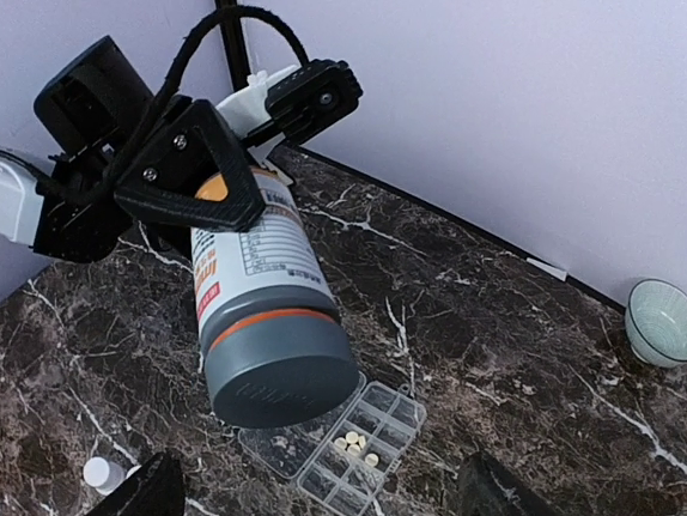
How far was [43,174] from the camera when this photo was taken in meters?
0.235

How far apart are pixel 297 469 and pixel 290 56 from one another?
62.8 centimetres

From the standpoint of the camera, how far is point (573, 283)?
497mm

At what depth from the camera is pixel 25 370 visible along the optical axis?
414mm

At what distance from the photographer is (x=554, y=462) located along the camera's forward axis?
325mm

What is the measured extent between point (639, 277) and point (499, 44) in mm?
329

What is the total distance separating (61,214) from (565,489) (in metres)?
0.481

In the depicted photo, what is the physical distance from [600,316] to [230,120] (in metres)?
0.464

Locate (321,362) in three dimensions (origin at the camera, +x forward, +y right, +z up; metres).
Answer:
(0.125, -0.007, -0.032)

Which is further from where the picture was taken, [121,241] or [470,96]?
[121,241]

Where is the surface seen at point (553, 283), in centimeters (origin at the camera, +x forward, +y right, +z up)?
(47.9, 26.9, -3.0)

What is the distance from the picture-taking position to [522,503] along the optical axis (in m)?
0.067

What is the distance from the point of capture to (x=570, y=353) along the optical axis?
0.407 meters

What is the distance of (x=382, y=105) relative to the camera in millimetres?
581

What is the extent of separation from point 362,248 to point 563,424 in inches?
12.90

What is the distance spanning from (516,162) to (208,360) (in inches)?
18.43

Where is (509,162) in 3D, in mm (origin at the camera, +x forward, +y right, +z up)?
(489, 213, 123)

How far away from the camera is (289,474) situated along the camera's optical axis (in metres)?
0.338

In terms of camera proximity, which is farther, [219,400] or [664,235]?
[664,235]

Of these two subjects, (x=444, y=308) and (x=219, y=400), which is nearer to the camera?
(x=219, y=400)

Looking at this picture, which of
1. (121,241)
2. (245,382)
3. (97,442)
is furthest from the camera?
(121,241)

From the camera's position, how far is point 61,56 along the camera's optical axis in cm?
47.6

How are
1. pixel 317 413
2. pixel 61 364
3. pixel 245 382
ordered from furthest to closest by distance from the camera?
pixel 61 364 > pixel 317 413 > pixel 245 382
